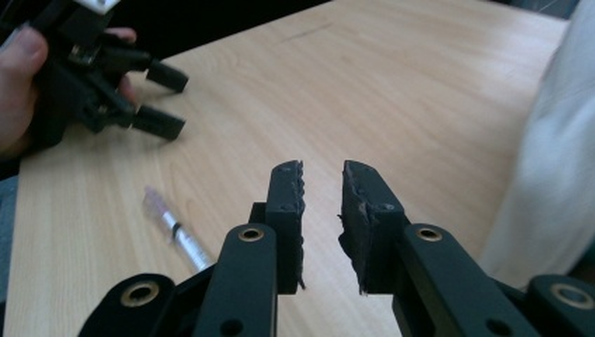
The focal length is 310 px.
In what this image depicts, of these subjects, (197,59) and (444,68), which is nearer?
(444,68)

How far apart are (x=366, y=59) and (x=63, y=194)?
1.083 ft

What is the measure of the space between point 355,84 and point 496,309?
29.1 cm

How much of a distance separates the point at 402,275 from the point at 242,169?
0.634ft

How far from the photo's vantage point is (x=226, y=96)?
1.089ft

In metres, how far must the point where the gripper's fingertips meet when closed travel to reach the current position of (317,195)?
0.113

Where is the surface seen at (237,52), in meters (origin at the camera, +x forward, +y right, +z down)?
(0.403, -0.077, -0.155)

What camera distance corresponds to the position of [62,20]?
0.744 ft

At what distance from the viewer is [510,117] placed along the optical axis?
0.259 meters

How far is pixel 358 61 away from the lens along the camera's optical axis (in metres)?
0.352

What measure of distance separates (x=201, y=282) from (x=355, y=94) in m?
0.272

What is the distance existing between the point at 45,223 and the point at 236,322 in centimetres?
26.5

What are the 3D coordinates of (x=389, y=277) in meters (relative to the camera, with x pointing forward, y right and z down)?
(0.079, 0.024, 0.028)

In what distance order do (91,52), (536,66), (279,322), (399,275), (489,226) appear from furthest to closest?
(536,66) → (91,52) → (489,226) → (279,322) → (399,275)

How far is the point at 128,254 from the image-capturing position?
0.682 feet

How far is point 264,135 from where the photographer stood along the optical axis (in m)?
0.278

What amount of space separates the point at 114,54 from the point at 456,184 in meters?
0.324

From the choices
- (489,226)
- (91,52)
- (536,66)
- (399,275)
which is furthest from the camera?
(536,66)

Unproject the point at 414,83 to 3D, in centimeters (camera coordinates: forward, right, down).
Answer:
(30.9, 12.1, -8.7)

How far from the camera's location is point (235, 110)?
0.312 meters

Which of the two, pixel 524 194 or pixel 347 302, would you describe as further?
pixel 347 302

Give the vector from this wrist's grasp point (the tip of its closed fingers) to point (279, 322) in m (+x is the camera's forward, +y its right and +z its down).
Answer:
(0.054, -0.018, 0.076)

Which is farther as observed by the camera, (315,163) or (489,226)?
(315,163)

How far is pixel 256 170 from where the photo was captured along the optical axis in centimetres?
24.8

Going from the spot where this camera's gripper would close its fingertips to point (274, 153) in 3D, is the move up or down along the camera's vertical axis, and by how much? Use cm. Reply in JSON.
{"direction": "up", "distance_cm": 2.1}

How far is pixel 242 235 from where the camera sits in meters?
0.071

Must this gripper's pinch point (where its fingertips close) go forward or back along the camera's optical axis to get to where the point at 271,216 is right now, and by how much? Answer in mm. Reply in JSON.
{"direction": "back", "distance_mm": 36}
